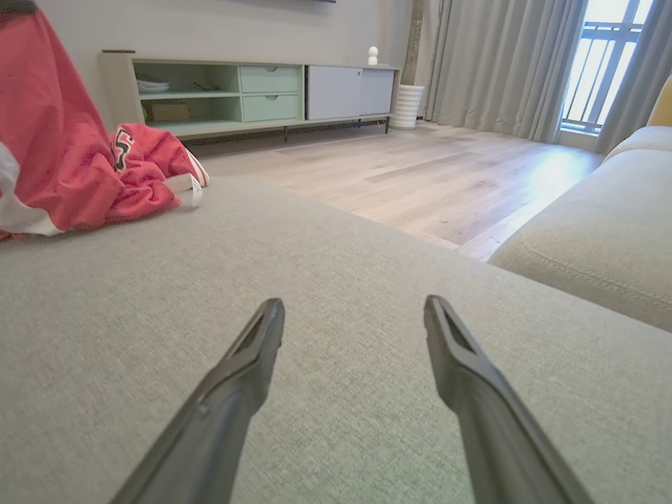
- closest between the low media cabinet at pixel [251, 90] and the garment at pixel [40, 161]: garment
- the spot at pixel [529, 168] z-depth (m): 2.246
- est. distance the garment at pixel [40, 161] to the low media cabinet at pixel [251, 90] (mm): 1943
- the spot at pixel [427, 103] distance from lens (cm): 381.2
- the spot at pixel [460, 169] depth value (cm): 213.0
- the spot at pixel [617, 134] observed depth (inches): 108.6
